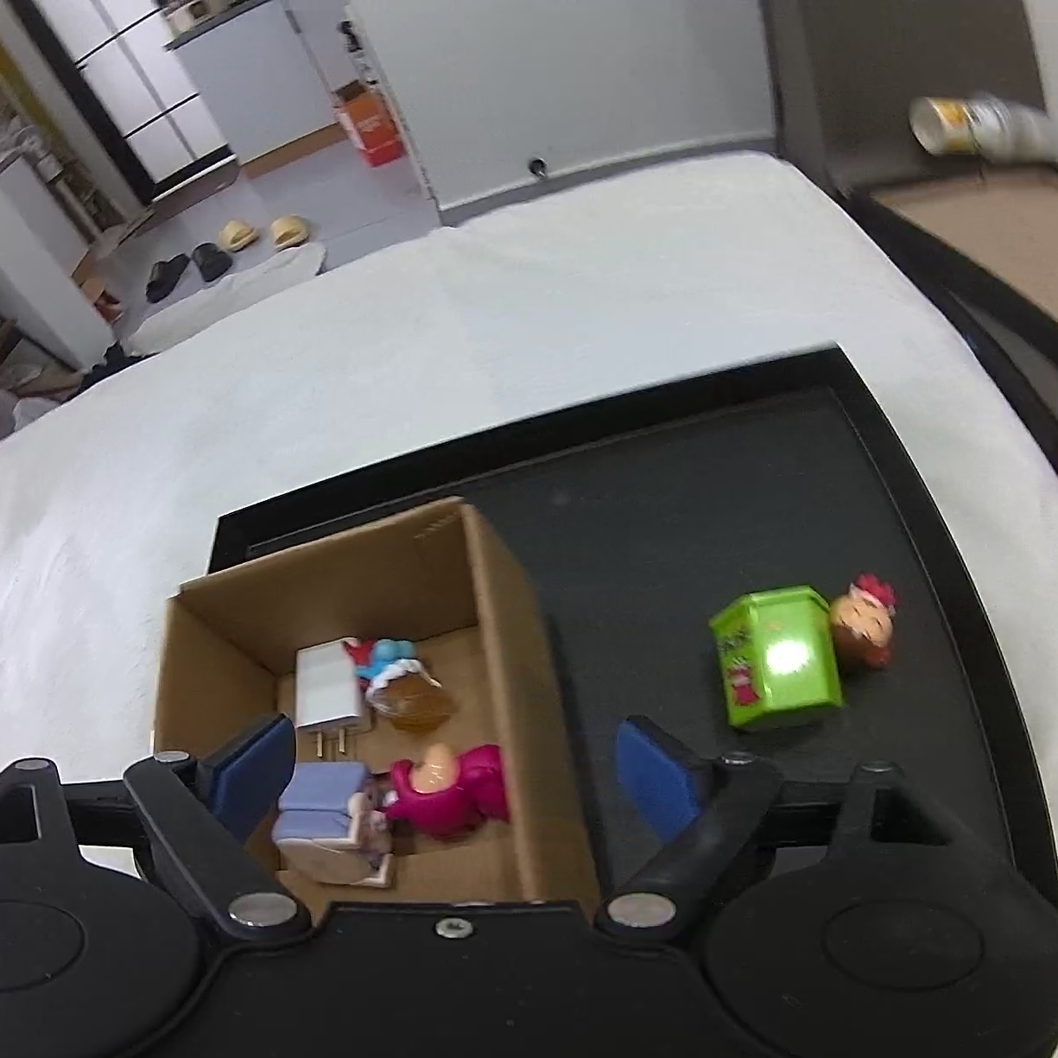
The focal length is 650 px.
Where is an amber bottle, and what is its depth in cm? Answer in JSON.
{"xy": [402, 682], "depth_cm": 28.6}
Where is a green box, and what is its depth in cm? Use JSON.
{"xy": [777, 669], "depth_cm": 23.1}
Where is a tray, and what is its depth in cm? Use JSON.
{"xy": [695, 484], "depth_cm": 33.4}
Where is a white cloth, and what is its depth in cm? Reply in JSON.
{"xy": [350, 389], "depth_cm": 48.9}
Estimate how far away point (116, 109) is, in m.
2.124
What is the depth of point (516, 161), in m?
1.308
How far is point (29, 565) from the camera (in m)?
0.541
